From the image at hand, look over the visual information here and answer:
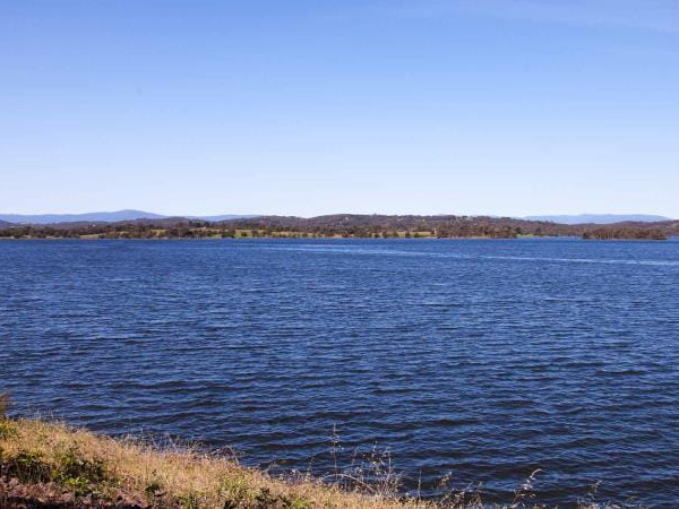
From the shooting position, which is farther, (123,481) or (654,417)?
(654,417)

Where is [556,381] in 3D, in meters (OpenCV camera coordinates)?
(10.69, 6.29, 31.54)

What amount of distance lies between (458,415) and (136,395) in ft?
47.1

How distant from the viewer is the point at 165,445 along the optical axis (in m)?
22.6

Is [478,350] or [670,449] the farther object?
[478,350]

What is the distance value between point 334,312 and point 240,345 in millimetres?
16179

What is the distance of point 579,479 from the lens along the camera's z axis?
66.0 feet

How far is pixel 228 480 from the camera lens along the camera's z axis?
48.0 feet

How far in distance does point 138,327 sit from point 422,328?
21.0 m

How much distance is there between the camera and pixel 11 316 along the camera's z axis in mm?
53954

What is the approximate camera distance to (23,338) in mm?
43488

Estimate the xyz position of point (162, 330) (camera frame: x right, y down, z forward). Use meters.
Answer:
(-12.61, 5.46, 46.90)

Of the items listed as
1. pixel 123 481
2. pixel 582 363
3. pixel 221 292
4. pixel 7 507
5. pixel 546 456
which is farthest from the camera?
pixel 221 292

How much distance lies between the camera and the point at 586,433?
944 inches

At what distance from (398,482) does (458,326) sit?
3024cm

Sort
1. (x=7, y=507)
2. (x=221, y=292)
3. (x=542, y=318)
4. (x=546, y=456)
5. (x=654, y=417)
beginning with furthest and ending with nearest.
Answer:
1. (x=221, y=292)
2. (x=542, y=318)
3. (x=654, y=417)
4. (x=546, y=456)
5. (x=7, y=507)

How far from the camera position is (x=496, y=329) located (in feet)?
154

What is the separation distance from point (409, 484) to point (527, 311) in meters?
39.6

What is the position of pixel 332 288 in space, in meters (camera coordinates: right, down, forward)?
(-0.86, 4.17, 78.12)

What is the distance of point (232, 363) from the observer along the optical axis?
117ft

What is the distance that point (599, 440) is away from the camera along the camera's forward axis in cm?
2332

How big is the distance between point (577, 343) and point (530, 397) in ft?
48.5

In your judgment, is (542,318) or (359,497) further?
(542,318)
